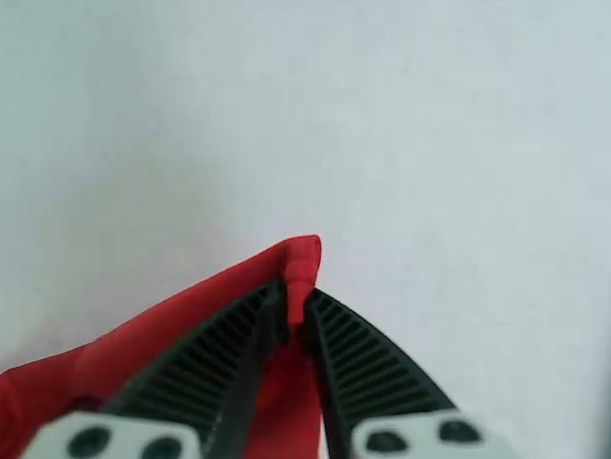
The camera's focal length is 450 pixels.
- viewer distance to pixel <250, 173>: 0.229 m.
- camera depth of pixel <372, 453>: 0.071 m.
- pixel <38, 182> distance from viewpoint: 0.238 m.
- depth reading for pixel <180, 226>: 0.229 m.
